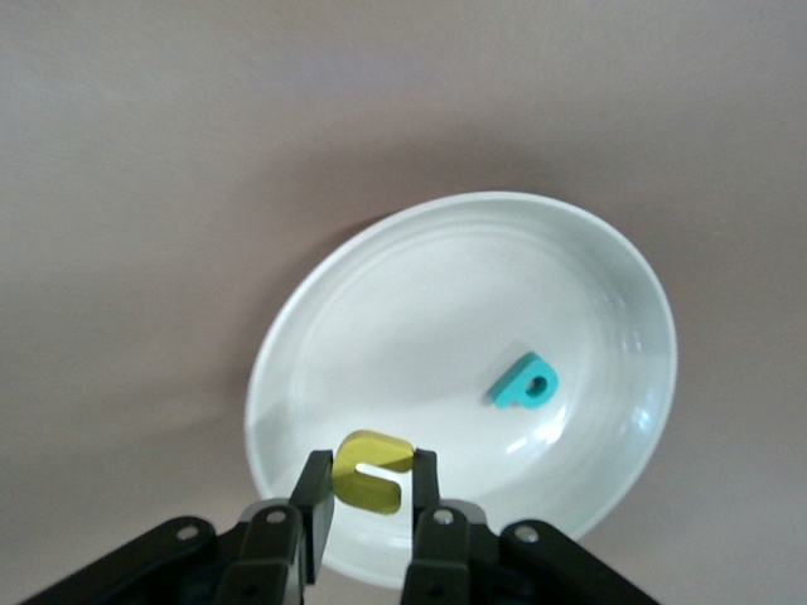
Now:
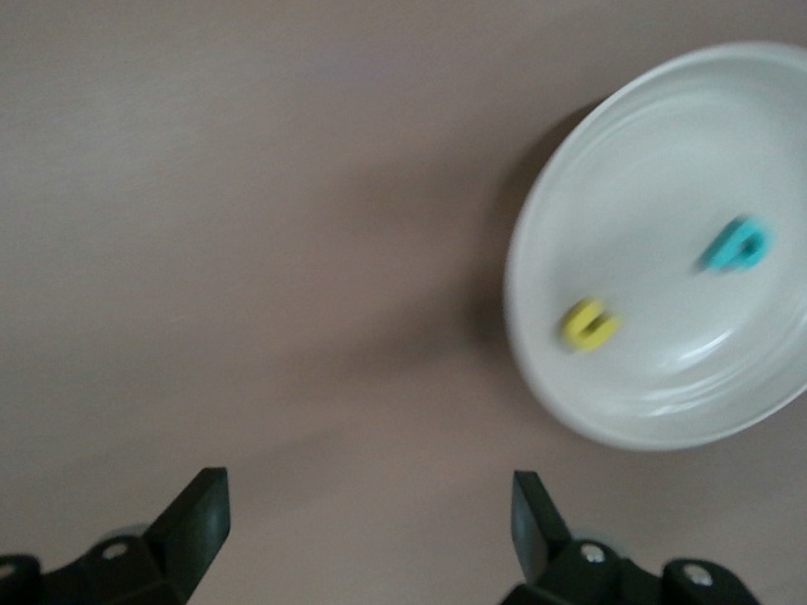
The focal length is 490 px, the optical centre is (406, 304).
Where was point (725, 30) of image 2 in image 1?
[521, 159]
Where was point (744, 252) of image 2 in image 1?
[533, 389]
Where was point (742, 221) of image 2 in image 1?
[531, 358]
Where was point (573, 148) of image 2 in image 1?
[329, 275]
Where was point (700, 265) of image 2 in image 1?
[487, 398]
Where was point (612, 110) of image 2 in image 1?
[375, 238]
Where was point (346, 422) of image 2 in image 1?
[69, 543]
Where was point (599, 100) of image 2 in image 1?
[379, 216]
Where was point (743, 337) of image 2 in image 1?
[532, 469]
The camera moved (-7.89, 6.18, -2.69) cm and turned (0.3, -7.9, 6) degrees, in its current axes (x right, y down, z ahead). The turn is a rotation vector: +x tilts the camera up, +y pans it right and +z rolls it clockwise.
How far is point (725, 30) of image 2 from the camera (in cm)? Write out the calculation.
Same point in image 1: (521, 159)
Lens distortion: small
With the camera's turn undone = (521, 159) rotated by (-0.3, 7.9, -6) degrees = (578, 141)
Disparity in x = 578 - 725 = -147 px
Pixels from centre = 578 - 406 = 172 px
Depth = (focal length * move right - pixels from centre * move ahead) / disparity = (490 * (-7.89) - 172 * (-2.69)) / (-147) = (-3866.1 - (-462.68)) / (-147) = -3403.42 / (-147) = 23.2 cm
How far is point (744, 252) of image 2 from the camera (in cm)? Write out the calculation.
Same point in image 1: (533, 389)
Lens distortion: small
With the camera's turn undone = (533, 389) rotated by (-0.3, 7.9, -6) degrees = (617, 378)
Disparity in x = 617 - 744 = -127 px
Pixels from centre = 617 - 406 = 211 px
Depth = (focal length * move right - pixels from centre * move ahead) / disparity = (490 * (-7.89) - 211 * (-2.69)) / (-127) = (-3866.1 - (-567.59)) / (-127) = -3298.51 / (-127) = 26.0 cm
